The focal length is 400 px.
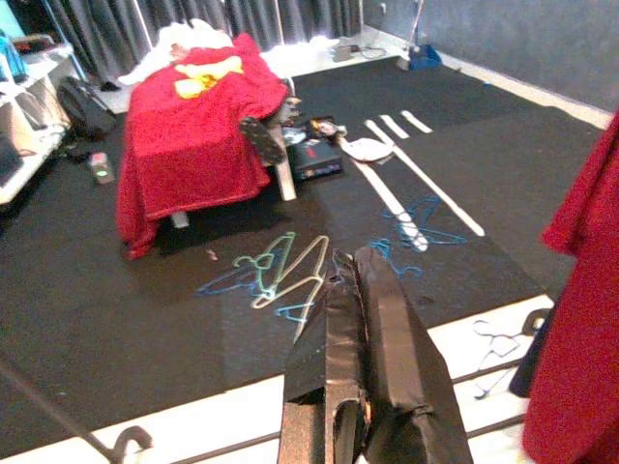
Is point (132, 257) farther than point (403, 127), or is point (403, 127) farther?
point (403, 127)

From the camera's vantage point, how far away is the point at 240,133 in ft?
4.04

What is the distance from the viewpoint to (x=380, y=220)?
1411 millimetres

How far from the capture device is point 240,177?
4.193 ft

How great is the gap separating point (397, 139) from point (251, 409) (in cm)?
139.2

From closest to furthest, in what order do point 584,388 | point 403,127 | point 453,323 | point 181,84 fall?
point 584,388
point 453,323
point 181,84
point 403,127

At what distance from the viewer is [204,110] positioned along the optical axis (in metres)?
1.26

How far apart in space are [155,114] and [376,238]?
2.683 feet

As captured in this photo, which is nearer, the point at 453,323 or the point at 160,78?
the point at 453,323

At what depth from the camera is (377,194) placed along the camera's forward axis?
1541 millimetres

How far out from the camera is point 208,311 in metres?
1.18

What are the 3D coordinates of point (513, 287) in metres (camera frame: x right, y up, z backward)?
(0.552, -0.152, -1.106)

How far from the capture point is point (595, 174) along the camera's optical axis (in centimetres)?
44.2

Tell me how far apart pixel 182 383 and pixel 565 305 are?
0.86 meters

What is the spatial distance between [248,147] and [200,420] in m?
0.77

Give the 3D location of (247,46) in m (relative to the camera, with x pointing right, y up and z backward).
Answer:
(-0.285, 0.793, -1.692)

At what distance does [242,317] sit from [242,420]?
0.30 meters

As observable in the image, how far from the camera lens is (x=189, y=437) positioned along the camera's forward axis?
2.957 feet

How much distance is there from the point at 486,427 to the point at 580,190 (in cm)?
58.1

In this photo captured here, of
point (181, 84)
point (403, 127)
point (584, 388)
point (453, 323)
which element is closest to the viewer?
point (584, 388)

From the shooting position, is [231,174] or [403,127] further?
[403,127]

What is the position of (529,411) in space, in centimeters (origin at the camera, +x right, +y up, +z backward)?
(36.6, -30.3, -67.9)

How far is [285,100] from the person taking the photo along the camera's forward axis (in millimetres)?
1353
